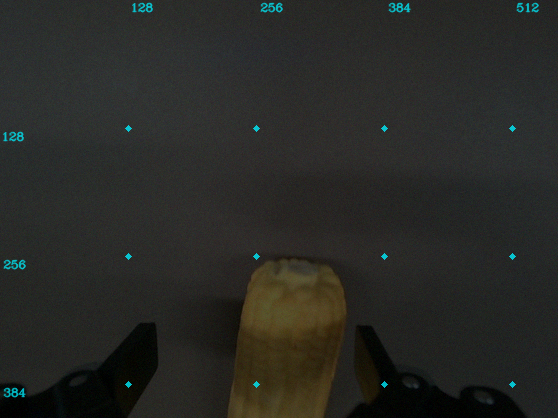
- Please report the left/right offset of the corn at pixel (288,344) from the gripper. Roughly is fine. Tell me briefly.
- From here, 14 millimetres to the right.
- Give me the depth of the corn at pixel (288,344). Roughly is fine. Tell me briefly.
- It's about 142 millimetres away.
